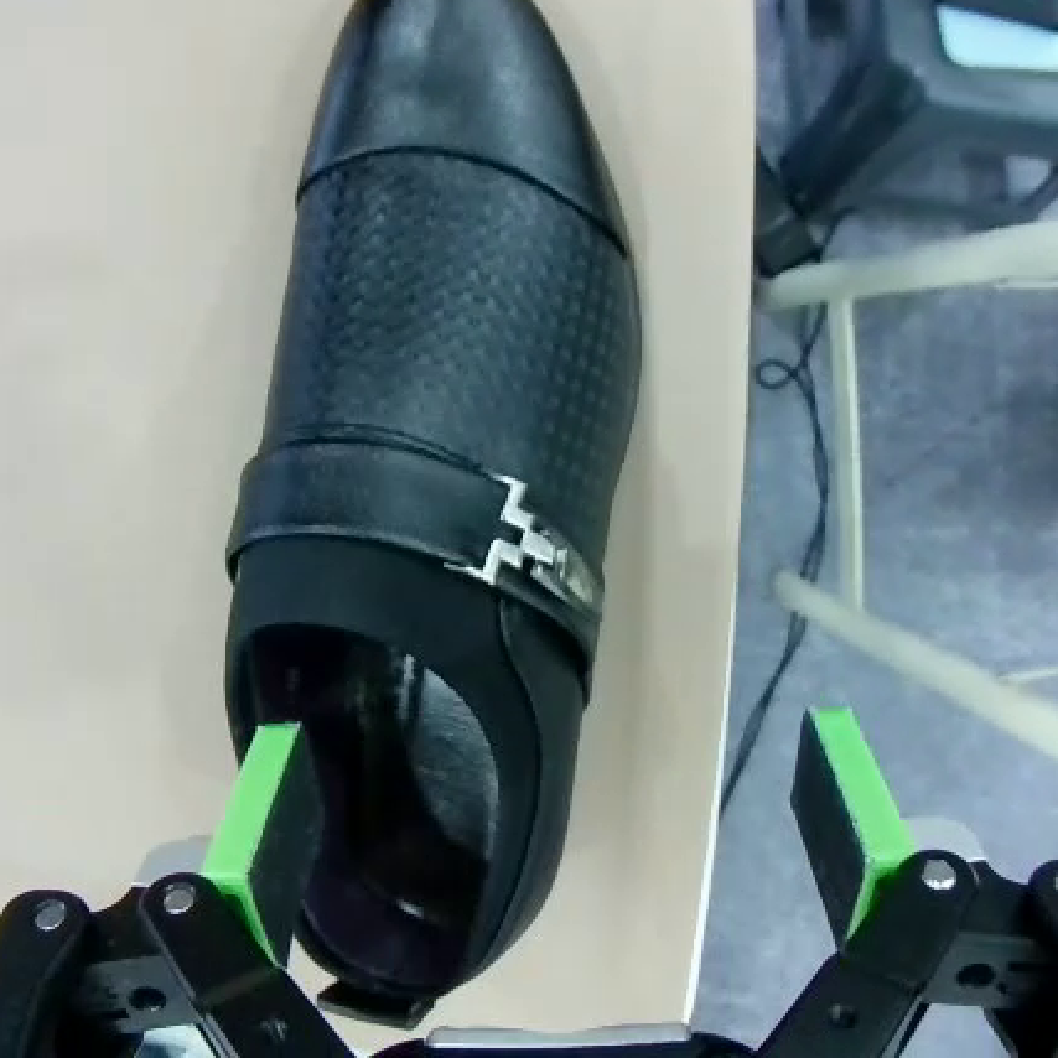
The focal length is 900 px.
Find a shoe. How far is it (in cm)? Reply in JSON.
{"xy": [447, 417], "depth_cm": 18.9}
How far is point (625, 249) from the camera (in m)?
0.231
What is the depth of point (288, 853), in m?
0.116
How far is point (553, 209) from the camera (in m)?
0.210
